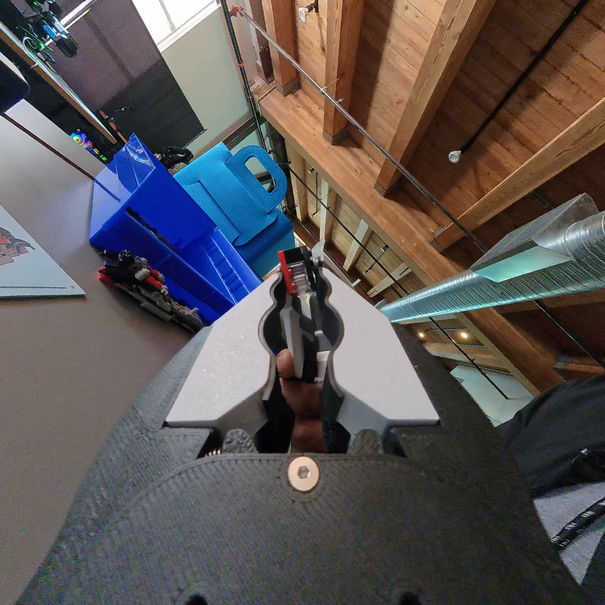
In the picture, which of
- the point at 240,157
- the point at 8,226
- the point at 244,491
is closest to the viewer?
the point at 244,491

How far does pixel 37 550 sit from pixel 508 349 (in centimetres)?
462.2

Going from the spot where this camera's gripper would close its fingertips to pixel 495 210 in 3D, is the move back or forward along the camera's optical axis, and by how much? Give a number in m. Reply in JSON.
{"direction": "forward", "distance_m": 2.435}

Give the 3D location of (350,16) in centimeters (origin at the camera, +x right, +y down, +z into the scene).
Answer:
(48.1, -288.1, 255.7)

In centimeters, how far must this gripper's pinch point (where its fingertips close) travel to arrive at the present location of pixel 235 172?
64.9

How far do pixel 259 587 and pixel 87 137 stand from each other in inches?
149.84

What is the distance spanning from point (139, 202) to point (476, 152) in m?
3.318

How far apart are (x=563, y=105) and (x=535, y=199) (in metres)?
0.814

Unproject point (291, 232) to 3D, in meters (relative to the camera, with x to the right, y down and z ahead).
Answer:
(-0.029, -0.197, 0.709)

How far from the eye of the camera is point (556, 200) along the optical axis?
233.4 centimetres

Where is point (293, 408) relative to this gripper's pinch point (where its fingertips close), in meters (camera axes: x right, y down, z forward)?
(-0.007, 0.095, 0.037)

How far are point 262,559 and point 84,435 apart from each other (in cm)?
13.3

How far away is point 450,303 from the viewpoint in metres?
3.221

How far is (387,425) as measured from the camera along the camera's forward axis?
6.3cm

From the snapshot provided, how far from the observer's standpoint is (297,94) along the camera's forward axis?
4.313m

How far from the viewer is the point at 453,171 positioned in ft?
9.861

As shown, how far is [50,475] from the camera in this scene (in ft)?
0.333

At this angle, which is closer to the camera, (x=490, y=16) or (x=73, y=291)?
(x=73, y=291)

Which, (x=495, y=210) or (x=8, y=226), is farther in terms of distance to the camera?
(x=495, y=210)

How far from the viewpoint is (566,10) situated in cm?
159.5

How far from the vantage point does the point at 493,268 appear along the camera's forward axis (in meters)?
2.108

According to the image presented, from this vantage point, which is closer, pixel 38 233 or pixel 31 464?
pixel 31 464

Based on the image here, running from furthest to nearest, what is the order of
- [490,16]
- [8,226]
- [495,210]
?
[495,210] > [490,16] > [8,226]

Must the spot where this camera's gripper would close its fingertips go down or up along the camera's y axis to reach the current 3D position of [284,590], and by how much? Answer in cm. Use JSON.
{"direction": "down", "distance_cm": 5.9}

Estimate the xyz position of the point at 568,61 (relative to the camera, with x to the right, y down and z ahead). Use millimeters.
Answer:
(1810, -1639, 1724)

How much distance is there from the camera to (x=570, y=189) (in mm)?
2195

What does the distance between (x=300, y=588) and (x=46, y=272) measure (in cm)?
23.6
